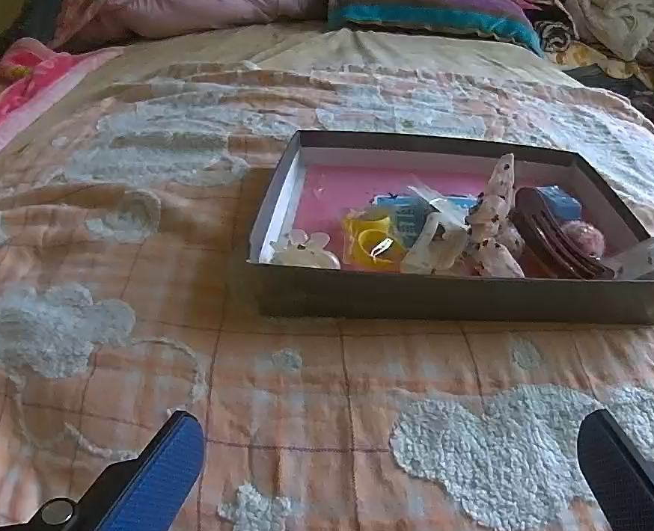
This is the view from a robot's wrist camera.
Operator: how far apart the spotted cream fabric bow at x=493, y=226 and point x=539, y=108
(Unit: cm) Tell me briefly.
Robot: 51.3 cm
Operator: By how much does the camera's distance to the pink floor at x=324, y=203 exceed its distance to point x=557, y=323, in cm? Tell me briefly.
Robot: 12.1 cm behind.
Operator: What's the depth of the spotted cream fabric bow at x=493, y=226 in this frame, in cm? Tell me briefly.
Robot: I'd say 28.5 cm.
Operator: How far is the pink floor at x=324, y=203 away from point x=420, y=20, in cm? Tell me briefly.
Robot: Looks like 97.5 cm.
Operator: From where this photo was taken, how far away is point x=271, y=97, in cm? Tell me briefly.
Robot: Around 60.9 cm.
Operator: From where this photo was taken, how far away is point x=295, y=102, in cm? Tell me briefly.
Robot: 61.0 cm, roughly.
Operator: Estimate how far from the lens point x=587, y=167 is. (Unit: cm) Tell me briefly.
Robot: The depth is 41.2 cm.
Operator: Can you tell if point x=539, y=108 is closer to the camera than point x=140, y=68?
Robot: Yes
